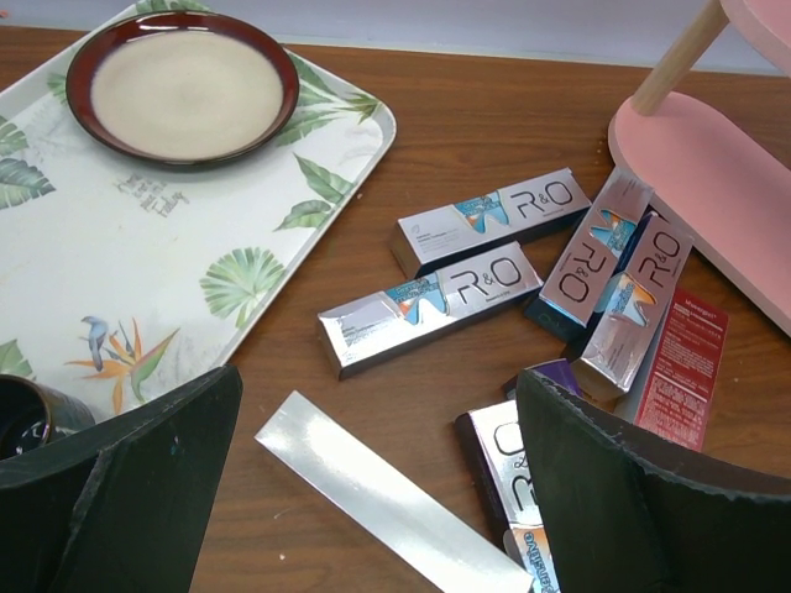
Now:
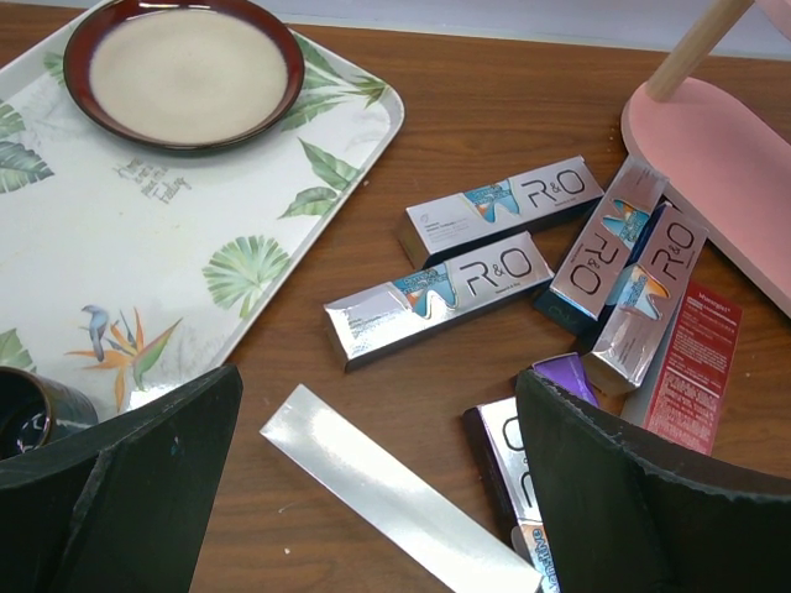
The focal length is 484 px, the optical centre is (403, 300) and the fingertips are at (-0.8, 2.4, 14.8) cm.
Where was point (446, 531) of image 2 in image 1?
[439, 535]
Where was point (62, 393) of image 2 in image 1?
[61, 401]
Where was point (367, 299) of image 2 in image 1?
[360, 308]
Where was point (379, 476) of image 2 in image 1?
[373, 481]
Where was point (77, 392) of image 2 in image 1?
[76, 400]
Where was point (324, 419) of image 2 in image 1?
[318, 425]
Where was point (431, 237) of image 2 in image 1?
[423, 248]
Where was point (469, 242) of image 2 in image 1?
[459, 252]
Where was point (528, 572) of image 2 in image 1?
[520, 575]
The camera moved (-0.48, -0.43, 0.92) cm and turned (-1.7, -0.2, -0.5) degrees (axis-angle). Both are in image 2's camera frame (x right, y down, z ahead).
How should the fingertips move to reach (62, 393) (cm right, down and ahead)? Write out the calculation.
Match in image 1: (61, 401)
Lens distortion: small
With the camera's turn undone = (61, 401) rotated by (1.7, 0.2, 0.5) degrees = (65, 383)
Parallax in y = 383 - 393 = -10 px
Pixels from centre = 383 - 300 = 83 px
Depth = (focal length · move down - pixels from centre · move ahead) / parallax = (484 · (-0.43) - 83 · 0.92) / (-10) = (-208.12 - 76.36) / (-10) = -284.48 / (-10) = 28.4 cm
Right of the camera ≈ -20.3 cm
Down from the camera ≈ 5.5 cm
Offset = (right, down, depth) - fingertips = (-20.3, 5.5, 28.4) - (-0.8, 2.4, 14.8) = (-19.5, 3.1, 13.6) cm
Is that point where the fingertips would close? no
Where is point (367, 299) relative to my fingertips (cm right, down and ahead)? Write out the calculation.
Match in image 1: (360, 308)
Lens distortion: small
With the camera's turn undone = (360, 308) rotated by (1.7, 0.2, 0.5) degrees = (362, 293)
Parallax in y = 293 - 299 = -6 px, too small to triangulate
Depth by eye ≈ 36.0 cm
Right of the camera = (x - centre x) · depth / focal length = (367 - 403) · 36.0 / 484 = -2.7 cm
Down from the camera = (y - centre y) · depth / focal length = (299 - 300) · 36.0 / 484 = -0.1 cm
Offset = (right, down, depth) - fingertips = (-2.7, -0.1, 36.0) - (-0.8, 2.4, 14.8) = (-1.9, -2.5, 21.2) cm
Is that point where the fingertips would close? no
